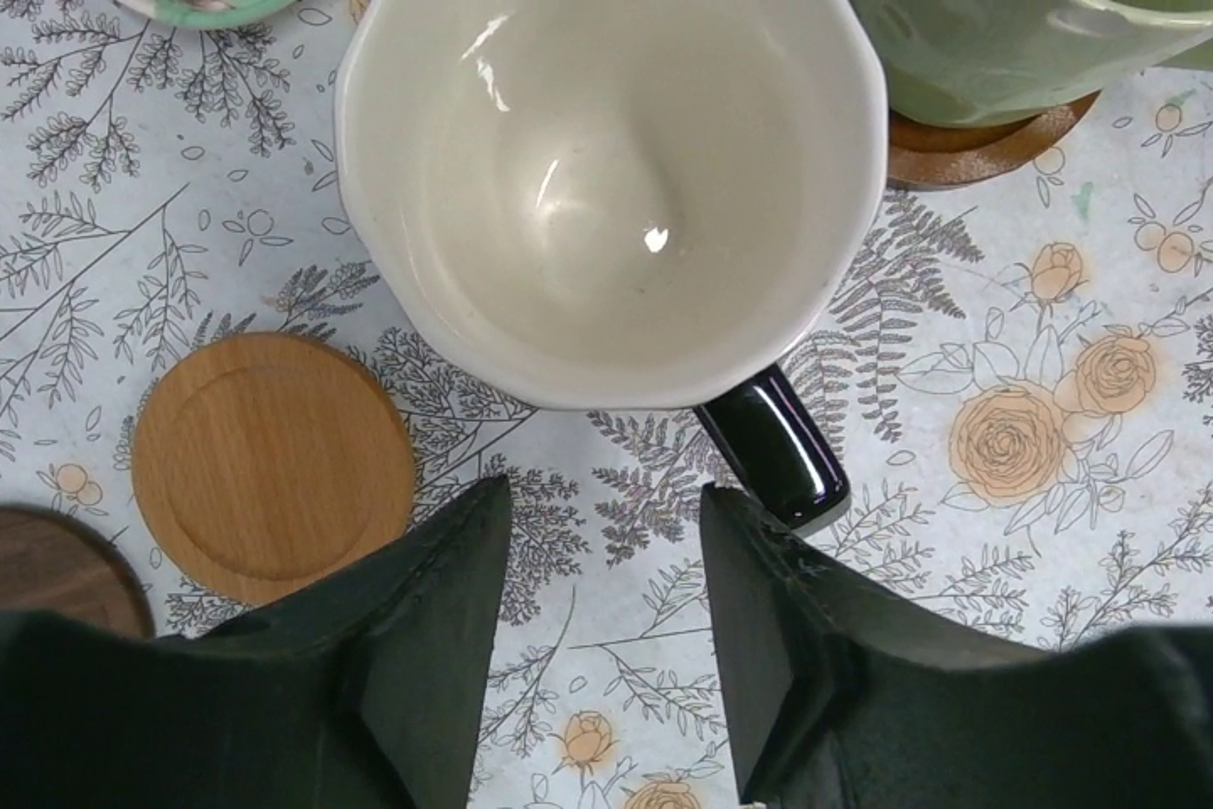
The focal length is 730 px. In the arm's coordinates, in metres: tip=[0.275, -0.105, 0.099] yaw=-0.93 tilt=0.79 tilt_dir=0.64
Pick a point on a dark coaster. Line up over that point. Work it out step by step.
Dark coaster: at (5, 570)
Spot straight below the gripper: (605, 446)
Offset right in the image ≈ -0.196 m
Offset up in the image ≈ -0.041 m
Image right, in the arm's axes = (cos(yaw), sin(yaw)) = (cos(-0.93), sin(-0.93)) = (0.598, -0.802)
Image up, in the arm's axes = (-sin(yaw), cos(yaw)) = (0.802, 0.598)
Move = offset right × image right + offset up × image up = -0.196 × (0.598, -0.802) + (-0.041) × (0.802, 0.598) = (-0.150, 0.133) m
Goal = tip + move = (0.275, -0.105) + (-0.150, 0.133) = (0.125, 0.028) m
Distance to move = √((-0.150)² + 0.133²) = 0.200 m
Lined up already (within 0.02 m)? 0.200 ≥ 0.02, so no
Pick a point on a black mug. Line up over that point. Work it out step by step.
Black mug: at (612, 186)
Spot straight below the gripper: (605, 446)
Offset right in the image ≈ 0.002 m
Offset up in the image ≈ 0.060 m
Image right, in the arm's axes = (cos(yaw), sin(yaw)) = (cos(-0.93), sin(-0.93)) = (0.598, -0.802)
Image up, in the arm's axes = (-sin(yaw), cos(yaw)) = (0.802, 0.598)
Move = offset right × image right + offset up × image up = 0.002 × (0.598, -0.802) + 0.060 × (0.802, 0.598) = (0.049, 0.034) m
Goal = tip + move = (0.275, -0.105) + (0.049, 0.034) = (0.324, -0.071) m
Distance to move = √(0.049² + 0.034²) = 0.060 m
Lined up already (within 0.02 m)? 0.060 ≥ 0.02, so no
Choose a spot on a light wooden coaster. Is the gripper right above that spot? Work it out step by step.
Light wooden coaster: at (275, 464)
Spot straight below the gripper: (605, 446)
Offset right in the image ≈ -0.105 m
Offset up in the image ≈ -0.005 m
Image right, in the arm's axes = (cos(yaw), sin(yaw)) = (cos(-0.93), sin(-0.93)) = (0.598, -0.802)
Image up, in the arm's axes = (-sin(yaw), cos(yaw)) = (0.802, 0.598)
Move = offset right × image right + offset up × image up = -0.105 × (0.598, -0.802) + (-0.005) × (0.802, 0.598) = (-0.067, 0.081) m
Goal = tip + move = (0.275, -0.105) + (-0.067, 0.081) = (0.208, -0.024) m
Distance to move = √((-0.067)² + 0.081²) = 0.105 m
Lined up (within 0.02 m)? 0.105 ≥ 0.02, so no
